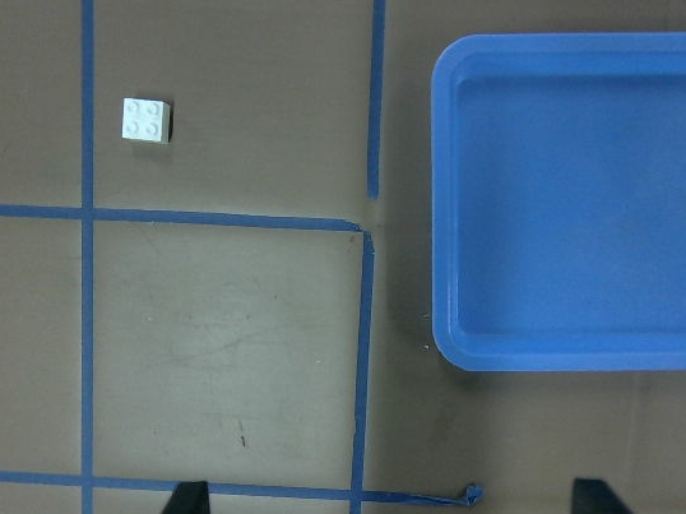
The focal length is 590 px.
How far is the block beyond where the jaws currently end, along the gripper axis? That'd be 0.32m.
State the lateral offset of the blue tray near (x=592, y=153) with respect to the gripper tips. It comes to 0.18m right.
Project the fingertip-to-blue tray vector onto the approach axis: how long is it? Roughly 0.32m ahead of the tips.
Find the gripper displacement, left-right and up-down in the camera view, that aligns it with the block. Translate 0.17m left and 0.15m up.
